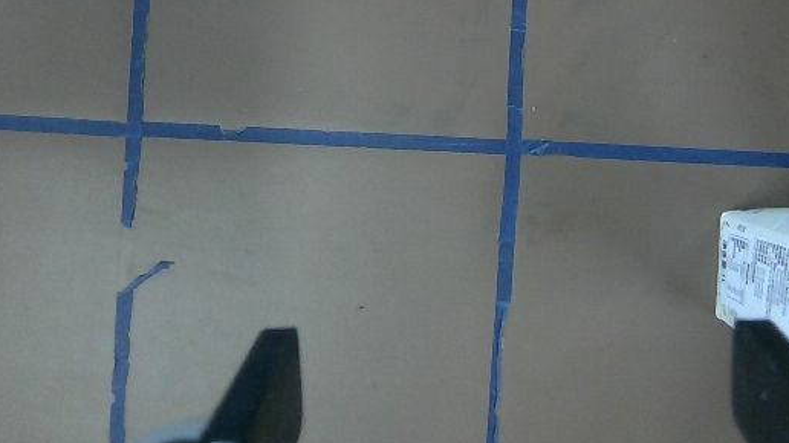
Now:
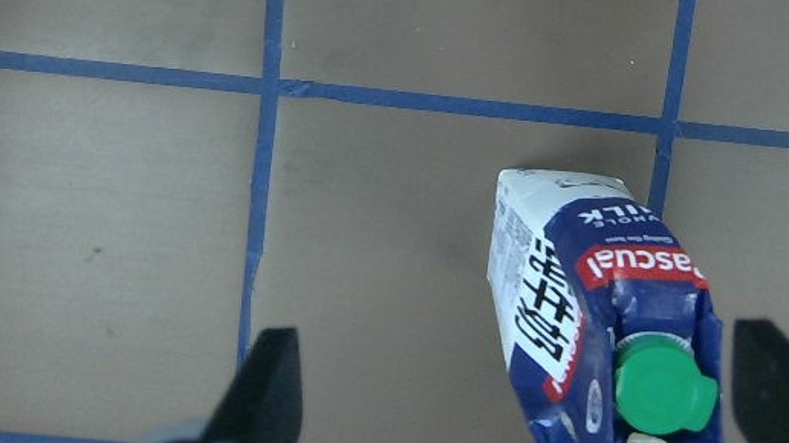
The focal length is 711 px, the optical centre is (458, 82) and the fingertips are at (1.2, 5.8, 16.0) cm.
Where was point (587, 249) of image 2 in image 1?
out of view
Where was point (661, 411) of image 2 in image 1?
out of view
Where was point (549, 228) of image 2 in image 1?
out of view
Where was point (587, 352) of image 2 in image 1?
out of view
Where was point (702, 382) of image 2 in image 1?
out of view
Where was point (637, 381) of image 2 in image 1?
out of view
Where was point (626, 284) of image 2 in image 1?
out of view
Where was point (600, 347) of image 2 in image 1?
out of view
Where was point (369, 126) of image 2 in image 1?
[601, 178]
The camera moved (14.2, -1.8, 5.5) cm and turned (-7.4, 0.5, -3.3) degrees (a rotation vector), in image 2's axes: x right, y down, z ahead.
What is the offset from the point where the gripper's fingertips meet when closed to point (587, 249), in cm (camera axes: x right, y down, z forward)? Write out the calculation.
In image 1: out of view, so can't triangulate
Estimated depth ≈ 27.5 cm
Right of the camera = (x - centre x) * depth / focal length = (587 - 458) * 27.5 / 711 = 5.0 cm
Down from the camera = (y - centre y) * depth / focal length = (249 - 82) * 27.5 / 711 = 6.5 cm
From the fingertips = (right, down, depth) - fingertips = (5.0, 6.5, 27.5) - (1.2, 5.8, 16.0) = (3.8, 0.7, 11.5) cm
Would the fingertips close on that exact spot? no
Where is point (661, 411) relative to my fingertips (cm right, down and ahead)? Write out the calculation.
In image 1: out of view, so can't triangulate
Estimated depth ≈ 24.2 cm
Right of the camera = (x - centre x) * depth / focal length = (661 - 458) * 24.2 / 711 = 6.9 cm
Down from the camera = (y - centre y) * depth / focal length = (411 - 82) * 24.2 / 711 = 11.2 cm
From the fingertips = (right, down, depth) - fingertips = (6.9, 11.2, 24.2) - (1.2, 5.8, 16.0) = (5.7, 5.4, 8.2) cm
Would the fingertips close on that exact spot? no
